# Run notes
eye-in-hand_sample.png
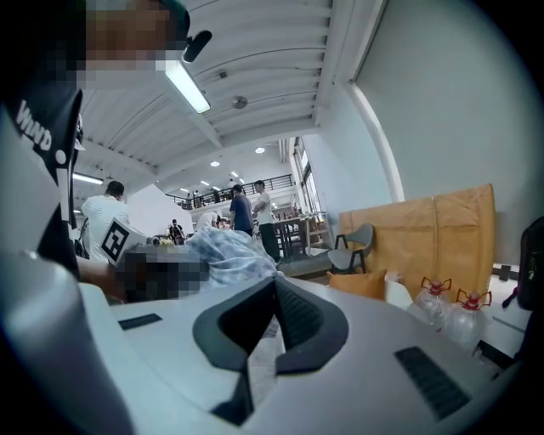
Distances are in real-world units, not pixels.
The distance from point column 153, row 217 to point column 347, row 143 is 5.51 metres.
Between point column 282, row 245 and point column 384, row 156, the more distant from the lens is point column 282, row 245.
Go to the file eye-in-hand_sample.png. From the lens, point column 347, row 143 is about 1.41 metres away.
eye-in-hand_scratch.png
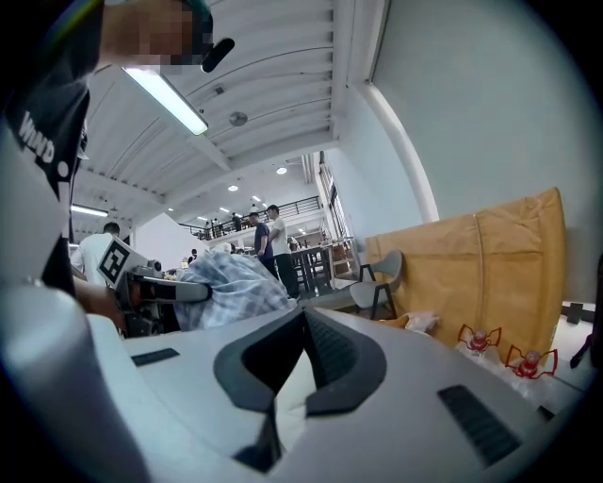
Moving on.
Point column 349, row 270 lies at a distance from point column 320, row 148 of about 2.52 metres.
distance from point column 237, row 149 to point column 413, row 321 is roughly 2.96 metres
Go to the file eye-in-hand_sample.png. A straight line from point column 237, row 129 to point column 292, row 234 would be 2.31 metres long.
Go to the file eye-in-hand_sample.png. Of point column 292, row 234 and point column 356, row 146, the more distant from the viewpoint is point column 292, row 234.
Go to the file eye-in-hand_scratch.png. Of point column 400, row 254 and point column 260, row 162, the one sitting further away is point column 260, row 162.
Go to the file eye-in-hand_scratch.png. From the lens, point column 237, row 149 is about 1.94 metres away.
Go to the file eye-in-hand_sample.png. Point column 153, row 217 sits 3.43 metres from the camera.
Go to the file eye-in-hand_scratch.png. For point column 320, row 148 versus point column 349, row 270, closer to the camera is point column 320, row 148.
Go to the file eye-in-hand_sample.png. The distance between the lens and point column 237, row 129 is 2.03 metres.
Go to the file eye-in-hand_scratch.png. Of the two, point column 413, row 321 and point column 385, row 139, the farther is point column 385, row 139.
